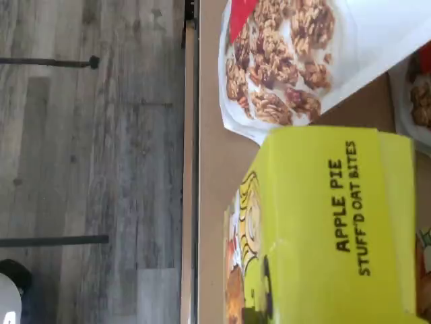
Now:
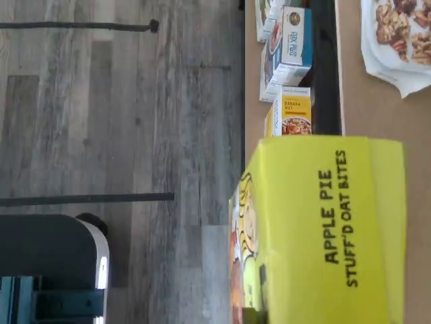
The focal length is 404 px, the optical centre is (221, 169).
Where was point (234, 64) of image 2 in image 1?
[176, 101]
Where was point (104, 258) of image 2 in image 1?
[11, 313]
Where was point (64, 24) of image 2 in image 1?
[1, 60]
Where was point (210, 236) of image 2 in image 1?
[146, 281]
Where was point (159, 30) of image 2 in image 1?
[99, 66]
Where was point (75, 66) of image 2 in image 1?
[8, 102]
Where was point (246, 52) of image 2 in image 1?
[185, 90]
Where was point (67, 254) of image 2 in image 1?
out of view
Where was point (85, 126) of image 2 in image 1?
[15, 165]
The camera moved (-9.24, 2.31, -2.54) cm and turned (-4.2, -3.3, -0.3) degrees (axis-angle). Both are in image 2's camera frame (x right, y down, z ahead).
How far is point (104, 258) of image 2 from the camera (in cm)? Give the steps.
In image 1: (11, 313)
Lens distortion: small
With the camera's turn undone = (11, 313) rotated by (4.2, 3.3, 0.3) degrees = (43, 276)
Disparity in x = 43 - 104 = -61 px
Pixels from centre = 43 - 221 = -178 px
Depth = (focal length * move right - pixels from centre * move ahead) / disparity = (404 * (-9.24) - (-178) * (-2.54)) / (-61) = (-3732.96 - 452.12) / (-61) = -4185.08 / (-61) = 68.6 cm
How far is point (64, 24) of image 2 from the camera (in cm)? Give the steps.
In image 1: (1, 60)
Lens distortion: small
With the camera's turn undone = (1, 60) rotated by (4.2, 3.3, 0.3) degrees = (26, 30)
Disparity in x = 26 - 64 = -38 px
Pixels from centre = 26 - 221 = -195 px
Depth = (focal length * move right - pixels from centre * move ahead) / disparity = (404 * (-9.24) - (-195) * (-2.54)) / (-38) = (-3732.96 - 495.3) / (-38) = -4228.26 / (-38) = 111.3 cm
